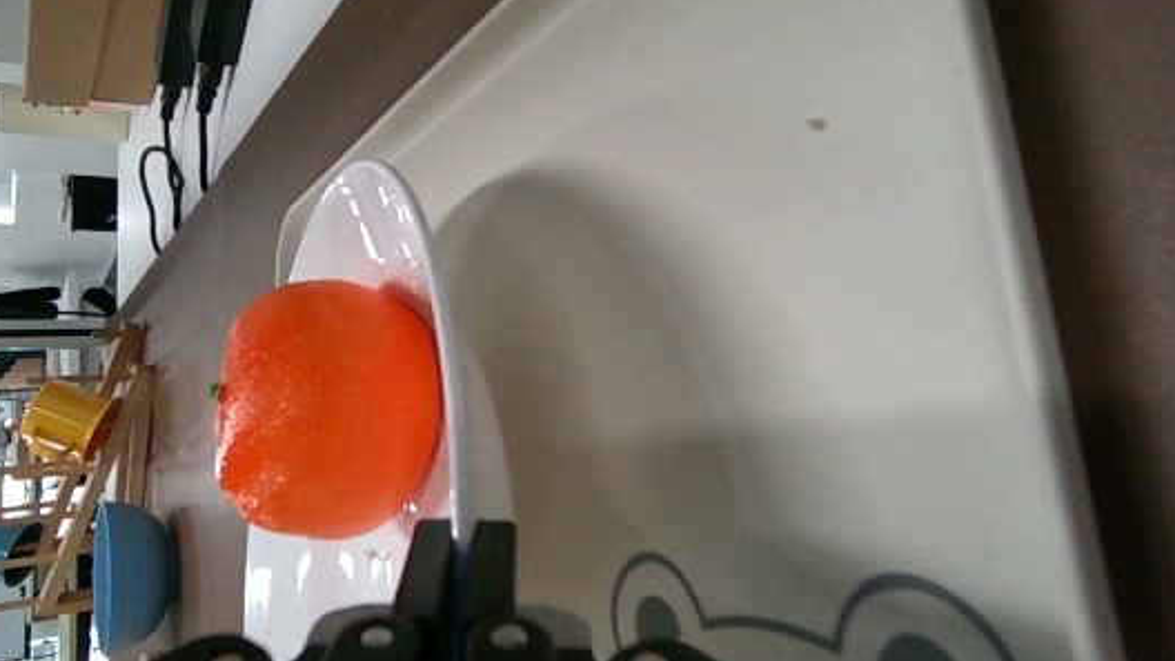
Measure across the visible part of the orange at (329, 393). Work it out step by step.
Actual span ≈ 6.7 cm
Edge pixels: (329, 281), (329, 537)
Apparent span = 537 − 281 = 256 px
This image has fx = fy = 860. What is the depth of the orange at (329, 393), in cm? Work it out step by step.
Depth = focal length × actual span / apparent span = 860 × 6.7 / 256 = 22.5 cm
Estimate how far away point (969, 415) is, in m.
0.137
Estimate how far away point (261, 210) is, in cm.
52.5
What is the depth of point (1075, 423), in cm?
12.6
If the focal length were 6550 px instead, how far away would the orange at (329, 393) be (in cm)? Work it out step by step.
Depth = focal length × actual span / apparent span = 6550 × 6.7 / 256 = 171.4 cm
